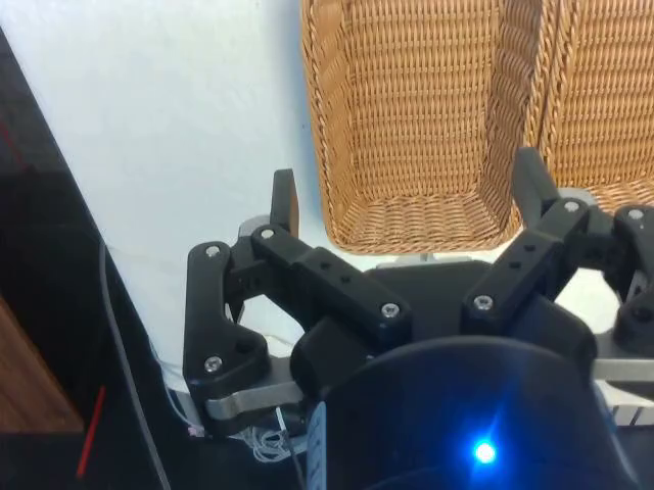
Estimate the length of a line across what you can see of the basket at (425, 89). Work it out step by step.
True span ≈ 19.9 cm
Edge pixels: (312, 126), (541, 126)
Apparent span = 541 - 312 = 229 px
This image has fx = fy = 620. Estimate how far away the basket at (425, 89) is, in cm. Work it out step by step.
Depth = focal length × true span / apparent span = 620 × 19.9 / 229 = 53.9 cm
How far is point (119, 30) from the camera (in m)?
0.55
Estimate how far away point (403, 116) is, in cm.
60.0
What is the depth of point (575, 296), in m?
0.79
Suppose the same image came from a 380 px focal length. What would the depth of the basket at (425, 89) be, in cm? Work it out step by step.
Depth = focal length × true span / apparent span = 380 × 19.9 / 229 = 33.0 cm
